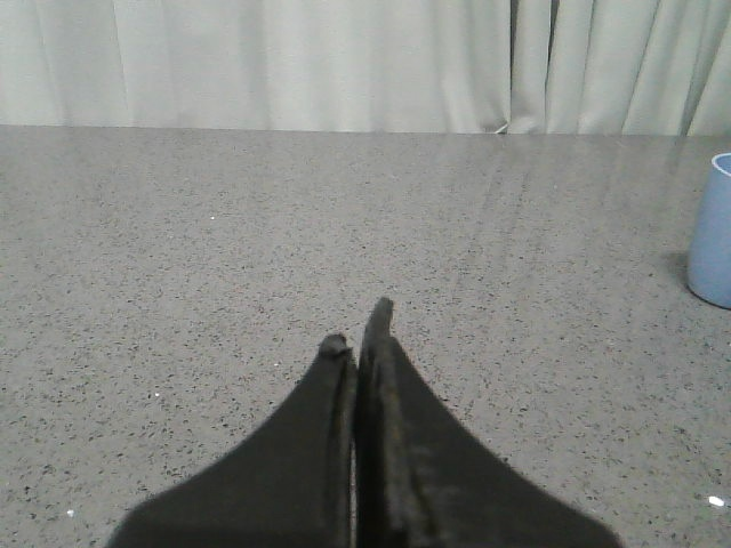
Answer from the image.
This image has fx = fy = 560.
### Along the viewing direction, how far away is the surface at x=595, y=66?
The surface at x=595, y=66 is at a depth of 0.80m.

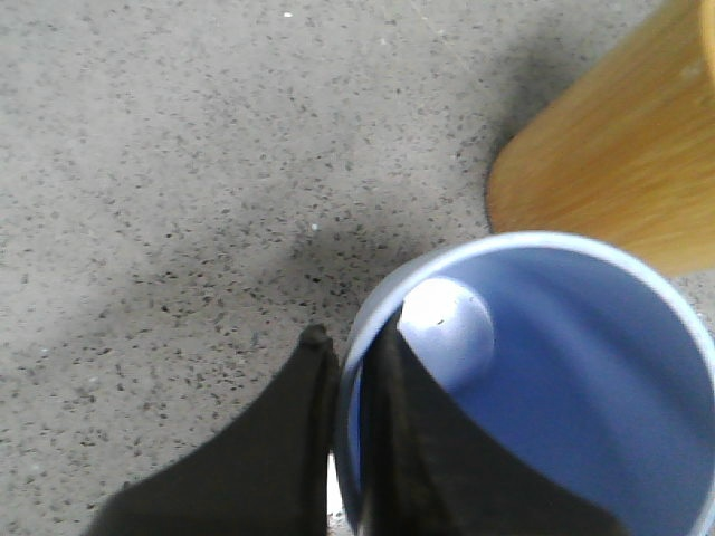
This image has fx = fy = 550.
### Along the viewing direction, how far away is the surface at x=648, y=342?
The surface at x=648, y=342 is at a depth of 0.13m.

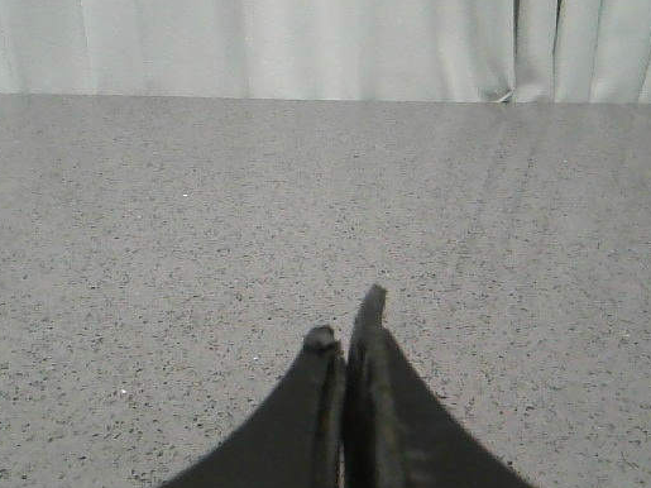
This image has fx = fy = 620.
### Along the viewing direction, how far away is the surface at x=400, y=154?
The surface at x=400, y=154 is at a depth of 0.65m.

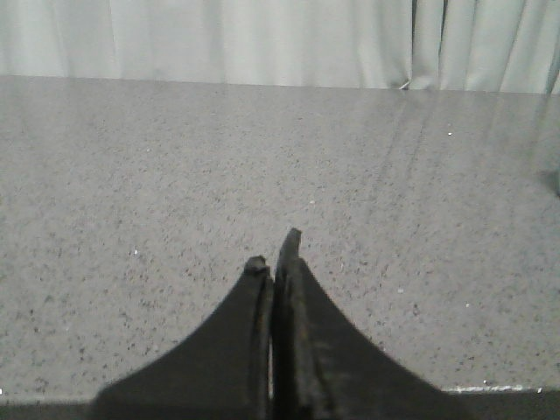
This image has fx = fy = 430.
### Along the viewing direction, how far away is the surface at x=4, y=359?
The surface at x=4, y=359 is at a depth of 0.24m.

